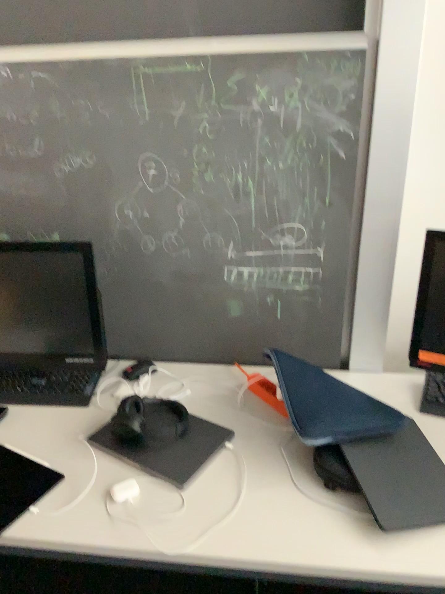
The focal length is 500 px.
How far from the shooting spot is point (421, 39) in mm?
1394

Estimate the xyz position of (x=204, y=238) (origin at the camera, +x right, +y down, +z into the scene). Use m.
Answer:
(-0.05, -0.15, 1.46)

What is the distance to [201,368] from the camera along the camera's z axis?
1.57m

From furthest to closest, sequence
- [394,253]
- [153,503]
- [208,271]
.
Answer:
[394,253]
[208,271]
[153,503]

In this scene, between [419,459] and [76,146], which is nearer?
[419,459]

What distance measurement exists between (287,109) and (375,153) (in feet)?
0.85

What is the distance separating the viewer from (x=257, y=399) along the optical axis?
1.40 meters

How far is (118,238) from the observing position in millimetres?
1499

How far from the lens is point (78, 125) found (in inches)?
54.3

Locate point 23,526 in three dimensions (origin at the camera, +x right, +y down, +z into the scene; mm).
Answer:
(-405, 482, 1013)

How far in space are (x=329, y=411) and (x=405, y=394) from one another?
372 millimetres

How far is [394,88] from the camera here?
1300mm

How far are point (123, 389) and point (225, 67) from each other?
3.04 feet

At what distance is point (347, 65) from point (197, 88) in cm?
38

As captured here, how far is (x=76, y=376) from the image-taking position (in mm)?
1475

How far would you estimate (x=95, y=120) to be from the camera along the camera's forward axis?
1367 mm

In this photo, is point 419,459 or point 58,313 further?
point 58,313

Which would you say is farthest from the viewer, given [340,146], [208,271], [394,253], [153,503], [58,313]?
[394,253]

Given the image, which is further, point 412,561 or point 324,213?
point 324,213

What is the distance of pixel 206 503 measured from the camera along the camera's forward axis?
1063 mm

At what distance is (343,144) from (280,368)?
610mm

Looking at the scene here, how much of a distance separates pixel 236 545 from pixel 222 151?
0.96 meters

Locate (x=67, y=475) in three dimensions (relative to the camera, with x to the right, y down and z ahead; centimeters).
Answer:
(-35, 42, 114)
